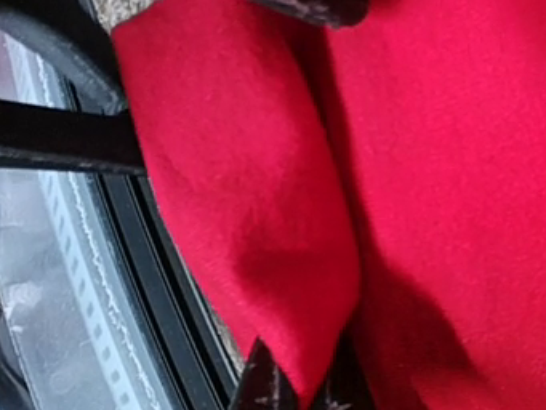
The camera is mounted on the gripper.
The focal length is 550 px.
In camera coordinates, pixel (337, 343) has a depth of 74mm.
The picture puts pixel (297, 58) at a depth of 85mm.
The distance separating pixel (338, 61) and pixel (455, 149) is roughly 23mm.
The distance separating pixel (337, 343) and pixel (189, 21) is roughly 54mm.
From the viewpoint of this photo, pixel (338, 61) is 82mm away.
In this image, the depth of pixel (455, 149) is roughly 71mm.
